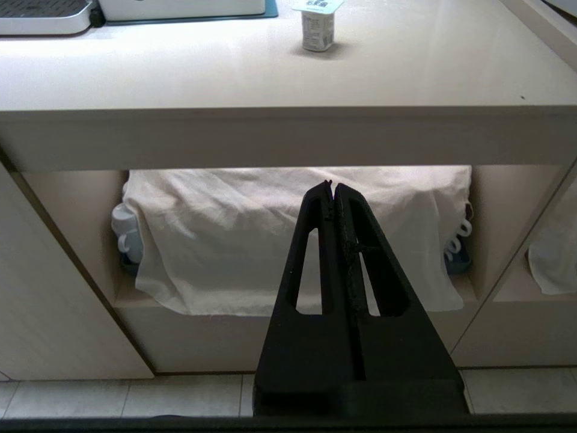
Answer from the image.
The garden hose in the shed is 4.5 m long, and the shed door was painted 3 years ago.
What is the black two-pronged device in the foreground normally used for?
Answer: It is used for grasping and picking up objects.
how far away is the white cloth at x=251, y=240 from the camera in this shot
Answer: 83.4 centimetres.
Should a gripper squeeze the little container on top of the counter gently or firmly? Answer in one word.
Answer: Gently
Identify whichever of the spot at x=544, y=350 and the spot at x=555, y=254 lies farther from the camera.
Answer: The spot at x=544, y=350.
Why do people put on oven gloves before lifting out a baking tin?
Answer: They wear them to protect their hands from being burned by the hot metal.
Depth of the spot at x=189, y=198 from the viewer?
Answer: 82.8 centimetres.
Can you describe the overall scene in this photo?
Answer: A black two-fingered gripper points toward a pale counter with open cubbies beneath it. Light-coloured fabric hangs over the contents of the middle cubby, and a small container stands on the counter. Pale floor tiles are visible at the bottom.
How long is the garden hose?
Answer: The garden hose is 4.5 m long.
